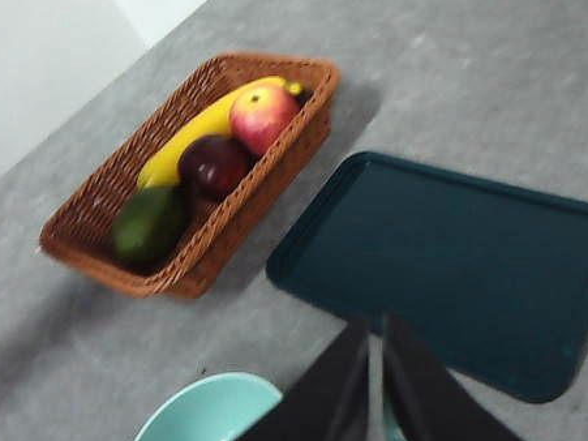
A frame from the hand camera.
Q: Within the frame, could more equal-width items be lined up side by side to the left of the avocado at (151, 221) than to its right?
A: no
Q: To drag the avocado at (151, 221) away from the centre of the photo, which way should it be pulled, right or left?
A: left
